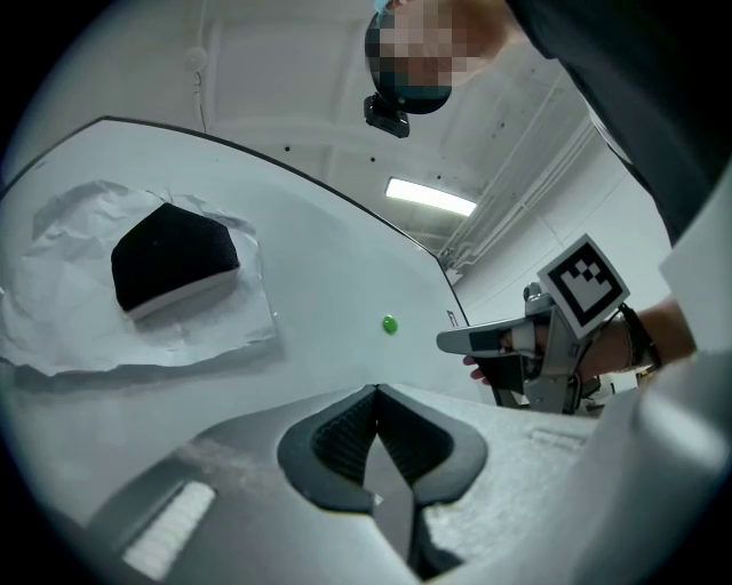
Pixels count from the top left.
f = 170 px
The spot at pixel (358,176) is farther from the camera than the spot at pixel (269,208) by 1892 mm.
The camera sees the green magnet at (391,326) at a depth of 281 mm.
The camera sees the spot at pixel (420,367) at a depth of 283 mm.
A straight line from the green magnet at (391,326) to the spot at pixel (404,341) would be 38 mm long.
